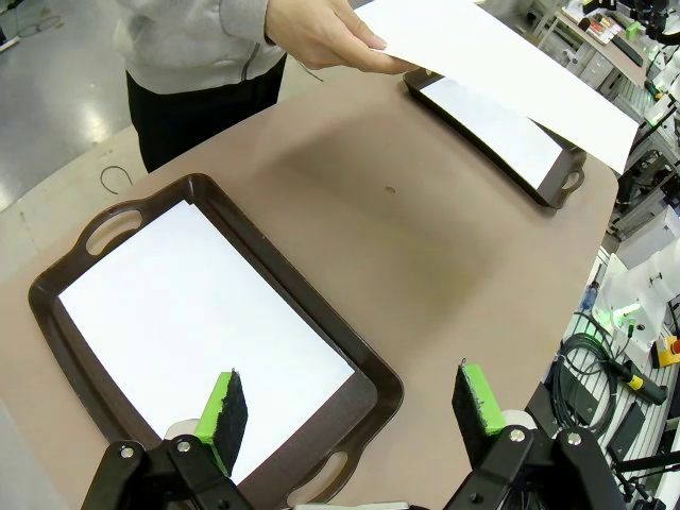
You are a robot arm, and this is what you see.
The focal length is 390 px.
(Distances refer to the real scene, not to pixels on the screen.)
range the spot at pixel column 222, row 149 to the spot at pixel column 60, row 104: 181.6 centimeters
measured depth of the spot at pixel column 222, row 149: 53.8 centimeters
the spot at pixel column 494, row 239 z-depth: 57.6 centimeters
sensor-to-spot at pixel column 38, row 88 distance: 159.2 centimeters
